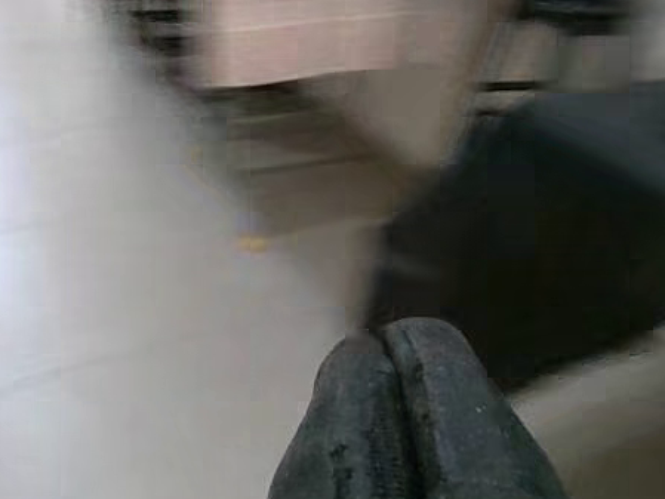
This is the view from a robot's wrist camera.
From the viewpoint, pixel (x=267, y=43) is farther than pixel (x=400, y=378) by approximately 994 millimeters.
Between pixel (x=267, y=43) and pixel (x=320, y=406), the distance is 1069 millimeters.
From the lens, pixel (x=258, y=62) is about 1086 millimeters away.
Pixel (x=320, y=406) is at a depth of 76 millimeters.
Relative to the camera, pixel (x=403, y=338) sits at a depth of 84 millimeters.
